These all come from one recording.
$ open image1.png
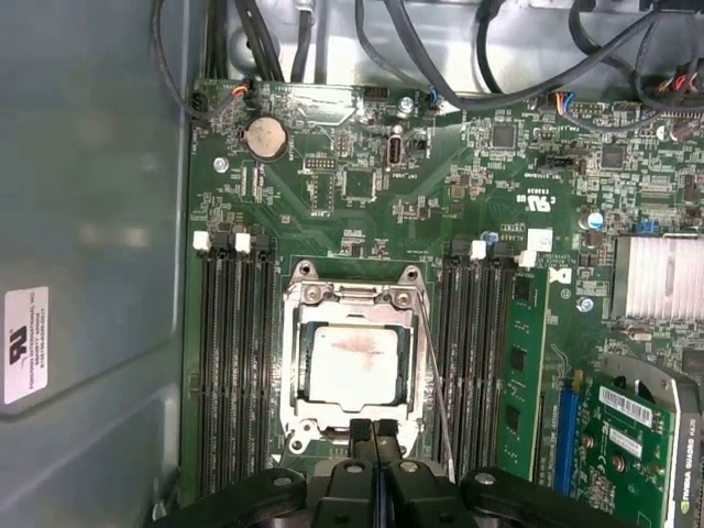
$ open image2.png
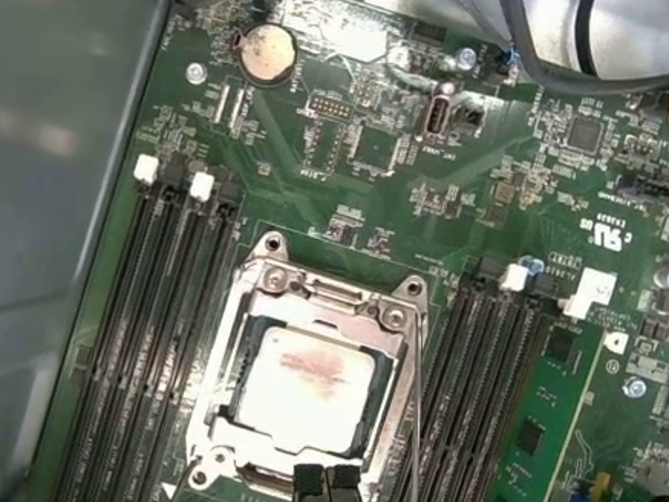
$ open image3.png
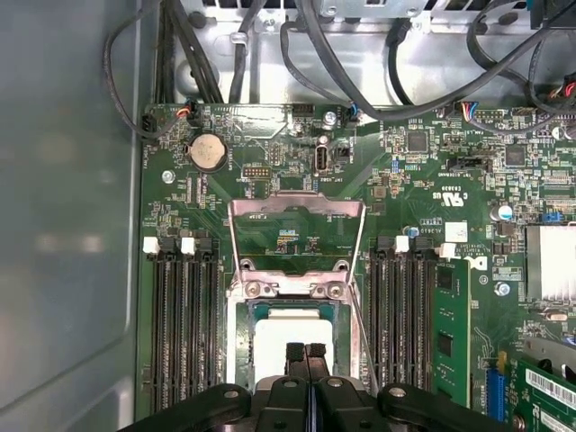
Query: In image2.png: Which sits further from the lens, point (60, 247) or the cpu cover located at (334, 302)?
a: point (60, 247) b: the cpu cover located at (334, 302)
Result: b: the cpu cover located at (334, 302)
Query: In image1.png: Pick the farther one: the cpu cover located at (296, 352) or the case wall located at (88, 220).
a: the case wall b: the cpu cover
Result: b: the cpu cover
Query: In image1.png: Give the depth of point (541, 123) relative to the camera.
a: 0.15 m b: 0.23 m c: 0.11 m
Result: b: 0.23 m
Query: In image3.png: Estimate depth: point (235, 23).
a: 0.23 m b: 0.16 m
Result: a: 0.23 m
